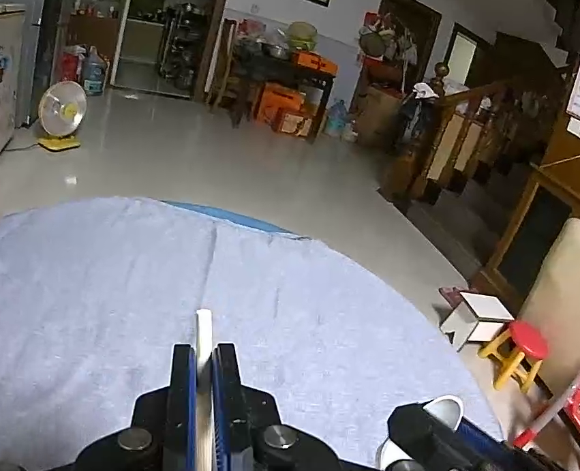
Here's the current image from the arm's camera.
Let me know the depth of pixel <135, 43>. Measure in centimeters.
456.5 centimeters or so.

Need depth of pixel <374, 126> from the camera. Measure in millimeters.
Approximately 4921 millimeters.

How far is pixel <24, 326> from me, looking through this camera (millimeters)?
Its depth is about 417 millimeters.

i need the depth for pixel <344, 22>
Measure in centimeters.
461.0 centimeters from the camera.

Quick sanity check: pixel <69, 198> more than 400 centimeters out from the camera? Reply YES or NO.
NO.

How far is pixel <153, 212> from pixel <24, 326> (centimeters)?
38.3 centimeters or so.

